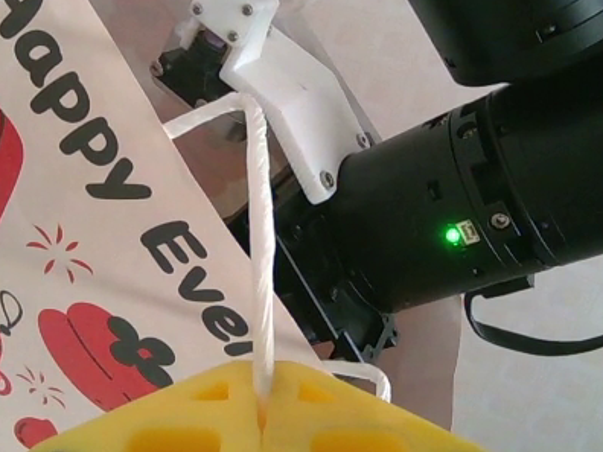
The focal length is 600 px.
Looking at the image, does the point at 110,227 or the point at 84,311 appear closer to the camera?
the point at 110,227

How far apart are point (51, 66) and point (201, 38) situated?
2.06 inches

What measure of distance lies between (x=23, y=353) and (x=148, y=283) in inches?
3.12

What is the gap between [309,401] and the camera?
81mm

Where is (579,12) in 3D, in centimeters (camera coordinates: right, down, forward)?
(6.0, -4.6, 13.1)

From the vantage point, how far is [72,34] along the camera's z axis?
0.456ft

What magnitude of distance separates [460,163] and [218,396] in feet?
0.36

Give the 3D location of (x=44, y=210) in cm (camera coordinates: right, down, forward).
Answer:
(-7.6, -0.4, 17.1)

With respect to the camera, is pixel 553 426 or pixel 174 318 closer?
pixel 174 318

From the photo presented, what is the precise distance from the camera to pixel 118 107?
0.473ft

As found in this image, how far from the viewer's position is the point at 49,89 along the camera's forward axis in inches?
5.82

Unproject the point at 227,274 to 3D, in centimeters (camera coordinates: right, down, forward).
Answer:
(-2.0, 1.3, 15.9)

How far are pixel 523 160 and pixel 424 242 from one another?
0.04 m

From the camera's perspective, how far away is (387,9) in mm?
590

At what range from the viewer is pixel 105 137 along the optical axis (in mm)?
149

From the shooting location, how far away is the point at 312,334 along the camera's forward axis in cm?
17.5

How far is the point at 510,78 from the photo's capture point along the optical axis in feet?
0.48

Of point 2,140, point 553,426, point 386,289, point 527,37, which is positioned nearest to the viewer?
point 527,37

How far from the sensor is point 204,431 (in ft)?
0.23

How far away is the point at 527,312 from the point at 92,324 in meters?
0.53

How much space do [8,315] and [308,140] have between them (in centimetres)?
12.3

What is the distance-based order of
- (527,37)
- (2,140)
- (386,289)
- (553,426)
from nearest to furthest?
(527,37), (2,140), (386,289), (553,426)

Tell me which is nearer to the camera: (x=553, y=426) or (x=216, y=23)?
(x=216, y=23)
